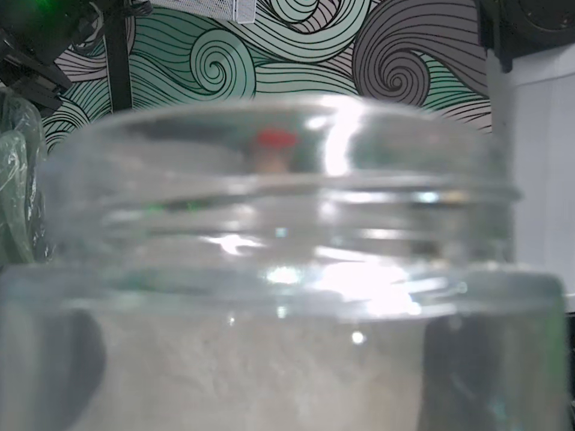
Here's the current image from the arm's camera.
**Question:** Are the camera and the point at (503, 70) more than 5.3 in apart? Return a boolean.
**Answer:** True

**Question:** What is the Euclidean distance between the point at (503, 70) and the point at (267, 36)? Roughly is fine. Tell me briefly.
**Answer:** Roughly 20 in.

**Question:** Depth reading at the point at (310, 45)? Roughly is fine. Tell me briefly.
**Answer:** Depth: 27 in.

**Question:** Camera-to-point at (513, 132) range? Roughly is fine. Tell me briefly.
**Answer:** Roughly 11 in from the viewpoint.

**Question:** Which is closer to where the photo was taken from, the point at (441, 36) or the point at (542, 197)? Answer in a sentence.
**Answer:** It's the point at (542, 197).

